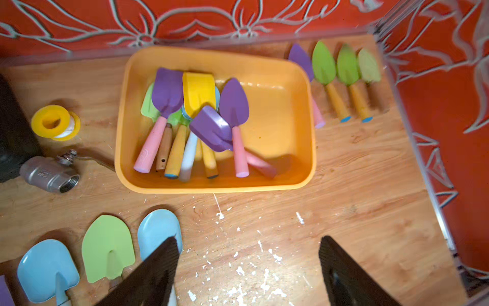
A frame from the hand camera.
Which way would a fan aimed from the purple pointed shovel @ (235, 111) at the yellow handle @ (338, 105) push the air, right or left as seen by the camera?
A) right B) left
A
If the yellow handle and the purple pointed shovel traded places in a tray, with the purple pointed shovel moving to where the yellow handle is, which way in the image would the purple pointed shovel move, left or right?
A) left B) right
B
